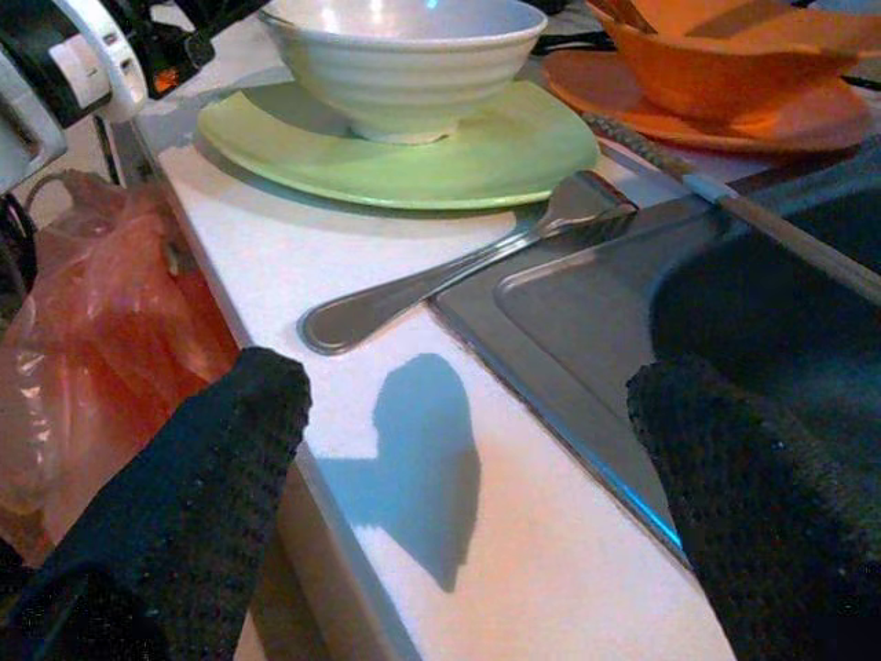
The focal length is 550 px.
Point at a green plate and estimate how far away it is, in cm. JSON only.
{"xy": [413, 159], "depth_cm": 30.5}
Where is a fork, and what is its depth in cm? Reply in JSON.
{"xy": [456, 270], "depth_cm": 22.3}
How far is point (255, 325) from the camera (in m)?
0.204
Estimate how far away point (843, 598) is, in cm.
5.6
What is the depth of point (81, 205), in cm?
42.9
